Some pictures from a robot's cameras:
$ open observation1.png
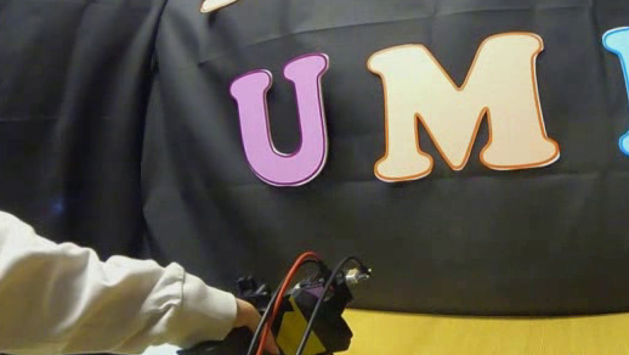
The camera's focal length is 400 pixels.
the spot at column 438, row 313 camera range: 0.74 metres
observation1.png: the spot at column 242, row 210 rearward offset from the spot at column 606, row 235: 0.42 metres
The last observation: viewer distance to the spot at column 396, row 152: 0.76 metres
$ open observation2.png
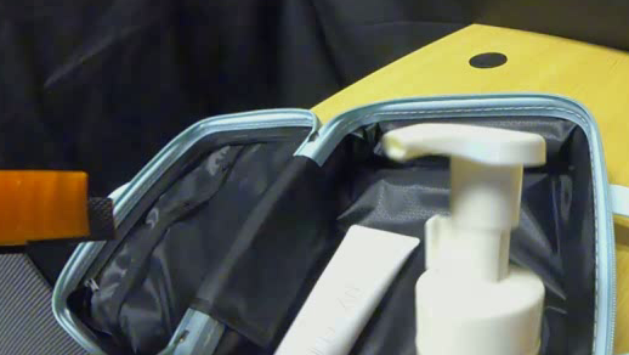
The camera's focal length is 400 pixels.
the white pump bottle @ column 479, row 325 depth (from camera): 0.09 metres
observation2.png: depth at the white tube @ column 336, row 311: 0.23 metres
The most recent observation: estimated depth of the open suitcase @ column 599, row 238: 0.16 metres
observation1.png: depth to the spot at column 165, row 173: 1.10 metres
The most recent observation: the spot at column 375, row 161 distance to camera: 0.33 metres
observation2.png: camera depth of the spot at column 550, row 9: 0.42 metres
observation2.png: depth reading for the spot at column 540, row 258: 0.22 metres
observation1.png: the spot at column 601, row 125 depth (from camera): 0.55 metres
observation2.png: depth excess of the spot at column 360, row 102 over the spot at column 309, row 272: 0.23 metres
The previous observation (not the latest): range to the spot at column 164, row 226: 1.09 metres
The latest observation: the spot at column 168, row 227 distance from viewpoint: 0.39 metres
